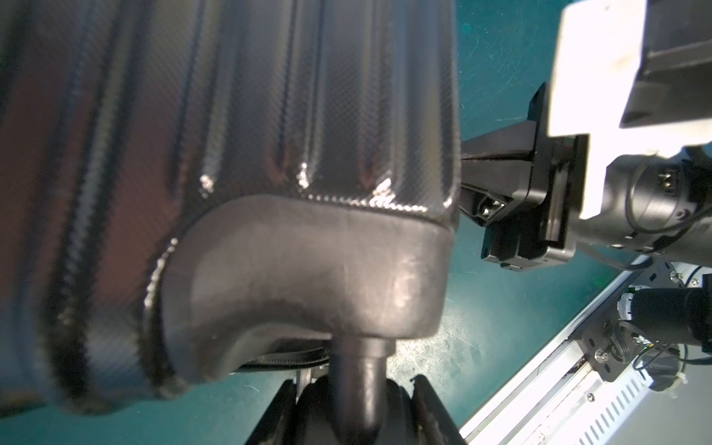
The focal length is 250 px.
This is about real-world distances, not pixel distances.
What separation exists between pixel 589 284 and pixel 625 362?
0.301ft

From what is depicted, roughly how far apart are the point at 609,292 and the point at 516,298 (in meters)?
0.149

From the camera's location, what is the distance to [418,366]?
27.4 centimetres

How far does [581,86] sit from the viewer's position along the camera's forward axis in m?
0.083

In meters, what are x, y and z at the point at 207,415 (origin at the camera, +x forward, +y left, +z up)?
(0.226, 0.134, -0.161)

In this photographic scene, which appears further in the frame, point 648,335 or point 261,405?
point 648,335

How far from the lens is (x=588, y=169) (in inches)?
4.49

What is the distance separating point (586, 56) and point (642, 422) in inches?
18.76

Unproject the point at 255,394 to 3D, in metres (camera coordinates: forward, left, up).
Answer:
(0.236, 0.094, -0.150)

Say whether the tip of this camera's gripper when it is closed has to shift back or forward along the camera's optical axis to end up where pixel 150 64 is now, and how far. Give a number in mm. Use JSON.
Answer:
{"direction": "back", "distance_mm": 41}

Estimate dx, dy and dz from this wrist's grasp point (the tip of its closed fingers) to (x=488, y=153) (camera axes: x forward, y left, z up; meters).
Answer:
(0.057, -0.082, 0.092)

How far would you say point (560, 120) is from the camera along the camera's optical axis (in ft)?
0.303

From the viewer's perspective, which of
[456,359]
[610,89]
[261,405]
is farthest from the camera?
[456,359]

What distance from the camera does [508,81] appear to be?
0.348 m

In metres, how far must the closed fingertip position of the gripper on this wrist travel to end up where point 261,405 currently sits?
0.199

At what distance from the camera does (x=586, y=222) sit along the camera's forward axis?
5.48 inches

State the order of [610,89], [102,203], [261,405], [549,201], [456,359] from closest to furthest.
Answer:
[102,203]
[610,89]
[549,201]
[261,405]
[456,359]

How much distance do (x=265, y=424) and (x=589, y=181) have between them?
159 mm

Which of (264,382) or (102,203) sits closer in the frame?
(102,203)

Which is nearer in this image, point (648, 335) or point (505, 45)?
point (648, 335)

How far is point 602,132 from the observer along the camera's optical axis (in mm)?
93

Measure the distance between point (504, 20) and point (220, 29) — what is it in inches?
18.23

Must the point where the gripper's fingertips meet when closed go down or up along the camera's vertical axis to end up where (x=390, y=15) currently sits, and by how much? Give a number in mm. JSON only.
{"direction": "up", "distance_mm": 99}

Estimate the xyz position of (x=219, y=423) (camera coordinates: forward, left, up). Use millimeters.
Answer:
(227, 124, -169)

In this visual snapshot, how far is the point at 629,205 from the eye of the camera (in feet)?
0.437

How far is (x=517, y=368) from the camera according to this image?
298 millimetres
